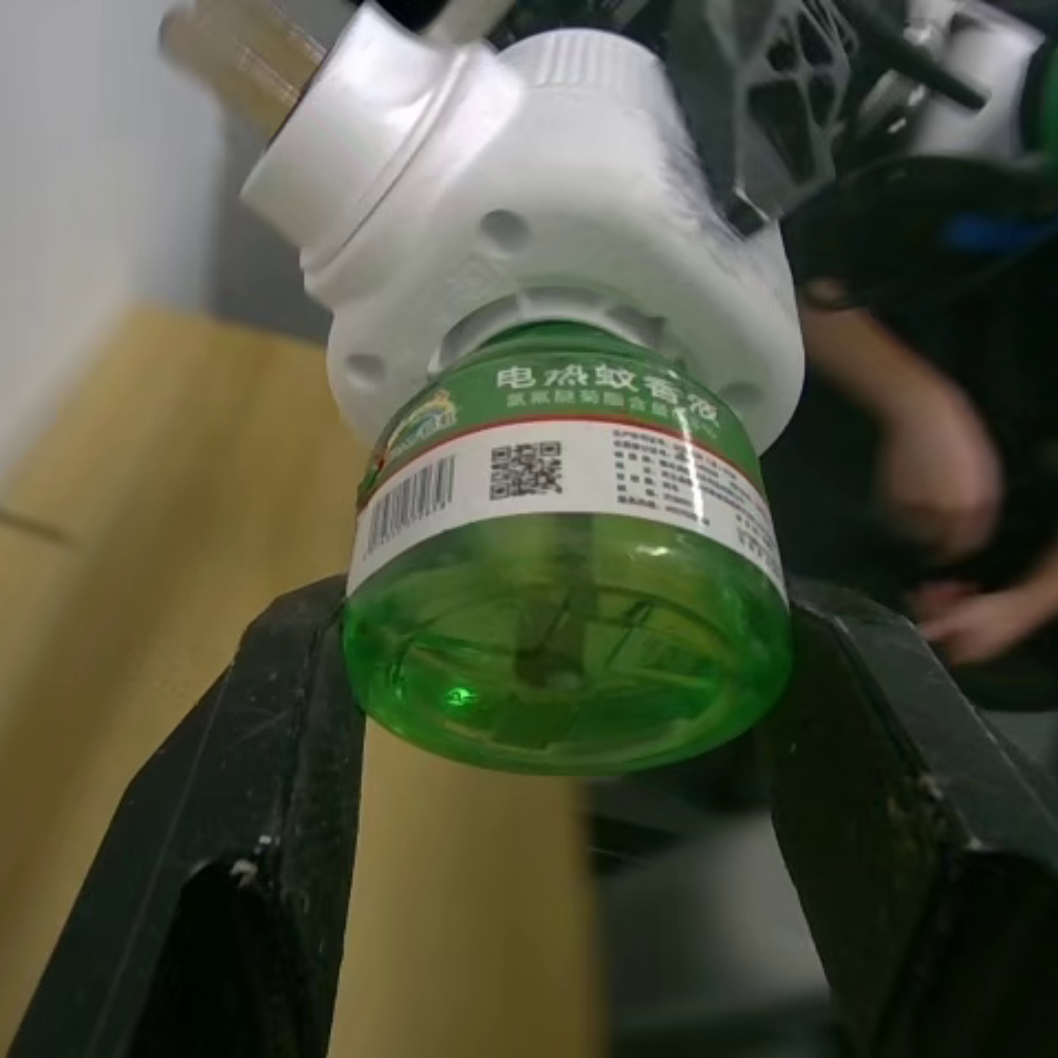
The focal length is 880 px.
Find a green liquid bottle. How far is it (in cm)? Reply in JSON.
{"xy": [565, 607], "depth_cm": 7.2}
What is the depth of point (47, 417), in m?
0.455
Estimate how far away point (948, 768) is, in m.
0.061
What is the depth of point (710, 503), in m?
0.075
